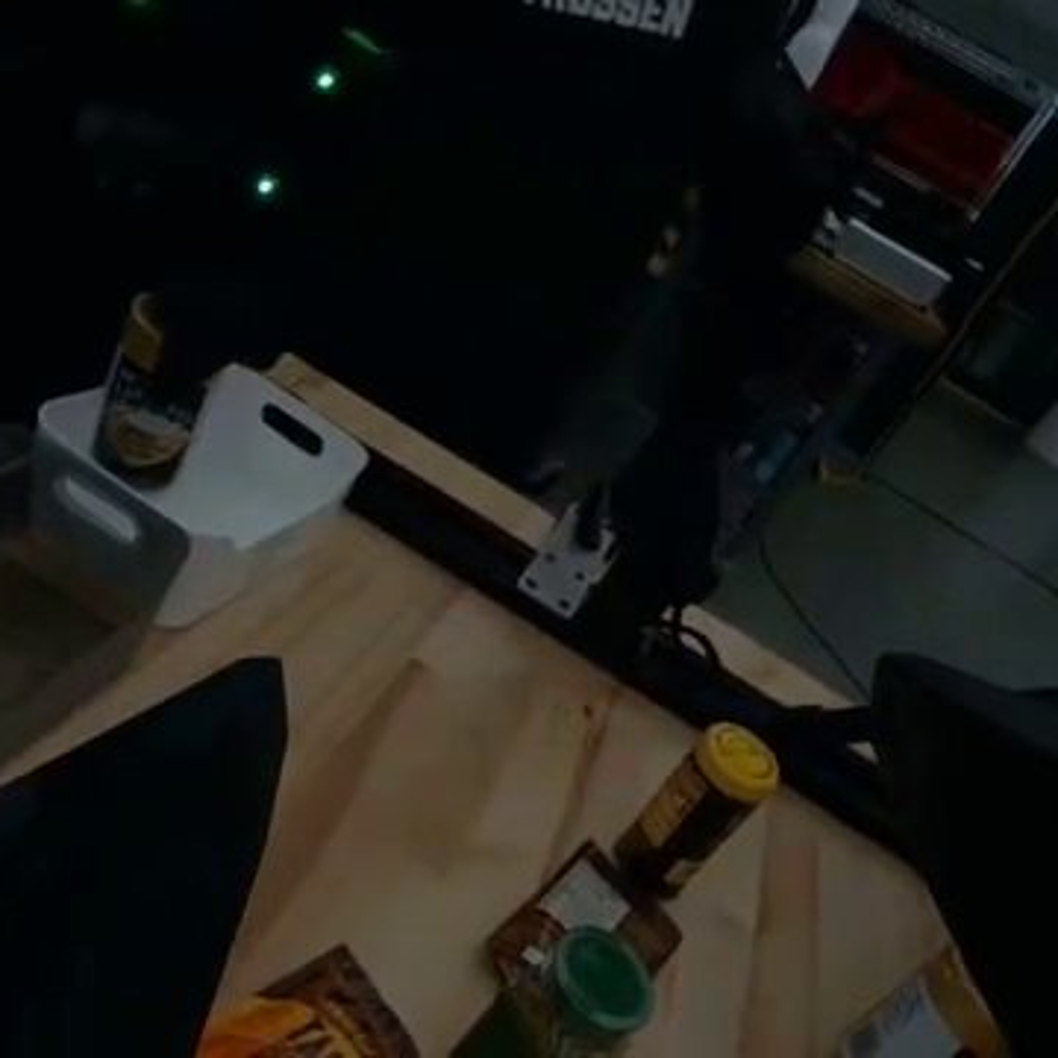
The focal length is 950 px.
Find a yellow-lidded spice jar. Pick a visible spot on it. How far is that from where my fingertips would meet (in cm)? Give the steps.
Where the fingertips would meet: pixel (588, 705), depth: about 11.0 cm
Yellow-lidded spice jar: pixel (724, 777), depth: about 52.8 cm
Ahead = object depth - fingertip depth = 52.8 - 11.0 = 41.8 cm
Right of the fingertips: about 11.5 cm
Down from the fingertips: about 11.4 cm
Distance = sqrt(ahead^2 + right^2 + down^2) = sqrt(41.8^2 + 11.5^2 + 11.4^2) = 44.8 cm
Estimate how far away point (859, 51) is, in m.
3.877
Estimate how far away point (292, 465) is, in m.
0.695
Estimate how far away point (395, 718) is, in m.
0.601
